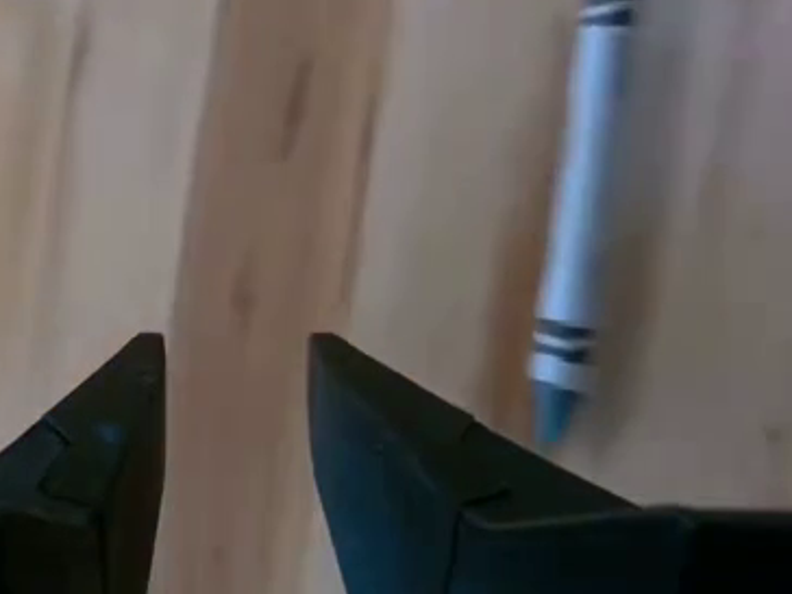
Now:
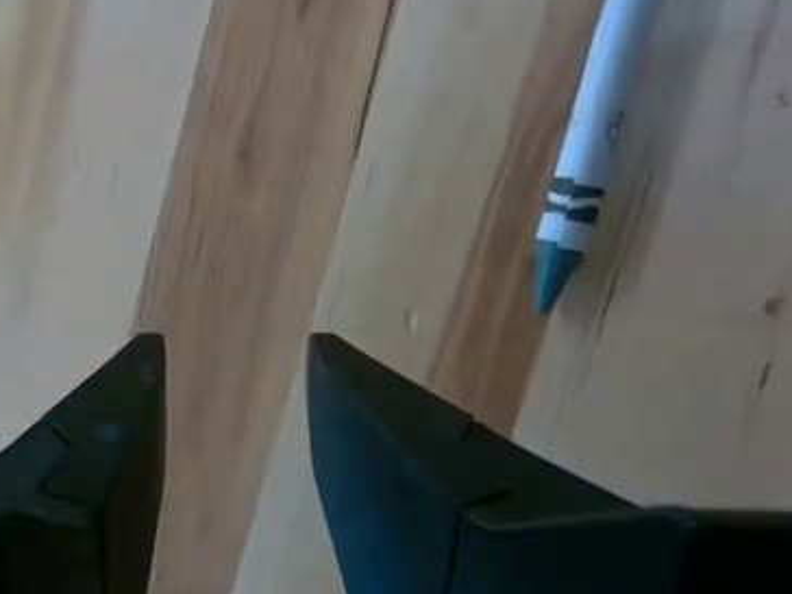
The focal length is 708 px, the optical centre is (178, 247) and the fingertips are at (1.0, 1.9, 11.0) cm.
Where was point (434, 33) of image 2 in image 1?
[409, 180]
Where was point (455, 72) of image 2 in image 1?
[434, 218]
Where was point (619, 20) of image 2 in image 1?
[583, 169]
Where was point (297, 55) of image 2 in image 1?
[281, 198]
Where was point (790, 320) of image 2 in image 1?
out of view
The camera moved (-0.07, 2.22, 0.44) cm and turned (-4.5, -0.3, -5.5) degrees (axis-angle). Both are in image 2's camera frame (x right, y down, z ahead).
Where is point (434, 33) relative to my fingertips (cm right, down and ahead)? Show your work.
In image 1: (409, 180)
Lens distortion: small
With the camera's turn undone = (409, 180) rotated by (4.5, 0.3, 5.5) degrees = (423, 146)
Parallax in y = 146 - 33 = 113 px
Pixels from centre = 146 - 247 = -101 px
Depth = (focal length * move down - pixels from centre * move ahead) / parallax = (708 * 2.22 - (-101) * 0.44) / 113 = (1571.76 - (-44.44)) / 113 = 1616.2 / 113 = 14.3 cm
Right of the camera = (x - centre x) * depth / focal length = (434 - 178) * 14.3 / 708 = 5.2 cm
Down from the camera = (y - centre y) * depth / focal length = (33 - 247) * 14.3 / 708 = -4.3 cm
From the fingertips = (right, down, depth) - fingertips = (5.2, -4.3, 14.3) - (1.0, 1.9, 11.0) = (4.2, -6.2, 3.3) cm
Between the fingers? no
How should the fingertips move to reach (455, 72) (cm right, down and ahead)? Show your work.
In image 1: (434, 218)
Lens distortion: small
With the camera's turn undone = (434, 218) rotated by (4.5, 0.3, 5.5) degrees = (444, 187)
Parallax in y = 187 - 72 = 115 px
Pixels from centre = 187 - 247 = -60 px
Depth = (focal length * move down - pixels from centre * move ahead) / parallax = (708 * 2.22 - (-60) * 0.44) / 115 = (1571.76 - (-26.4)) / 115 = 1598.16 / 115 = 13.9 cm
Right of the camera = (x - centre x) * depth / focal length = (455 - 178) * 13.9 / 708 = 5.4 cm
Down from the camera = (y - centre y) * depth / focal length = (72 - 247) * 13.9 / 708 = -3.4 cm
From the fingertips = (right, down, depth) - fingertips = (5.4, -3.4, 13.9) - (1.0, 1.9, 11.0) = (4.4, -5.3, 2.9) cm
Between the fingers? no
